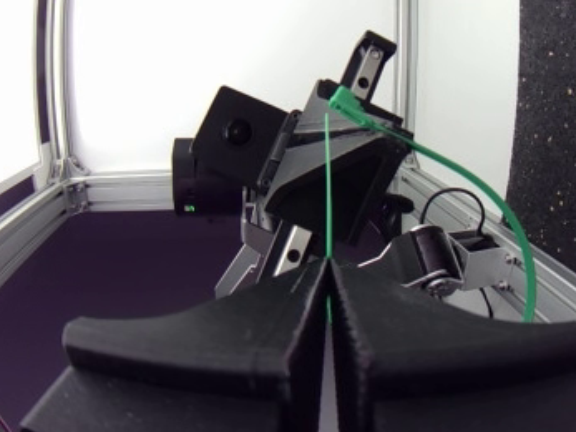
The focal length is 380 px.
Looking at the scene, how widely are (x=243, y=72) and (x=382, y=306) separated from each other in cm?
73.2

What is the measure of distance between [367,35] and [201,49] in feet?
1.96

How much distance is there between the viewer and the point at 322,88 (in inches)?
7.00

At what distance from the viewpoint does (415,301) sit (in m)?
0.07

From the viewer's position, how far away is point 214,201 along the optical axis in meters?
0.26

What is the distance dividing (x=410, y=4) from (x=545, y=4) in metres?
0.41

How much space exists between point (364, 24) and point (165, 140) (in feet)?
1.60

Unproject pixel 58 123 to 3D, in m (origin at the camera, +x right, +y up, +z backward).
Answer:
(-0.495, 0.176, -0.682)

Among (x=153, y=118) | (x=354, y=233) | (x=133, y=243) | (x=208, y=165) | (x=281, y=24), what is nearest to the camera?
(x=354, y=233)

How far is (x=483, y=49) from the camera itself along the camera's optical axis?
46.6cm

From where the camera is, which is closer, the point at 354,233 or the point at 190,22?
the point at 354,233

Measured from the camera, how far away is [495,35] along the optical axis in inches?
16.96

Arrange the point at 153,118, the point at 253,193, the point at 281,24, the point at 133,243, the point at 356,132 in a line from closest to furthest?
the point at 356,132, the point at 253,193, the point at 281,24, the point at 153,118, the point at 133,243

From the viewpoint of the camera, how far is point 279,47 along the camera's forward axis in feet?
2.33

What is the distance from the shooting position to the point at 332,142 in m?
0.14

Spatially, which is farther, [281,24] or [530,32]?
[281,24]

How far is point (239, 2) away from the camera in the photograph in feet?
2.19

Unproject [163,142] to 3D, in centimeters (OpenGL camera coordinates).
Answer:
(-26.6, 14.9, -75.9)

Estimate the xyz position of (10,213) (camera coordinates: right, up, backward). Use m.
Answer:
(-0.490, -0.014, -0.534)

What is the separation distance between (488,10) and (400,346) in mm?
568

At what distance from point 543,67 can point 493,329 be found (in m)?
0.43

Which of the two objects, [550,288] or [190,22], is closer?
[550,288]

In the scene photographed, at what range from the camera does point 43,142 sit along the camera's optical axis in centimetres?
67.3
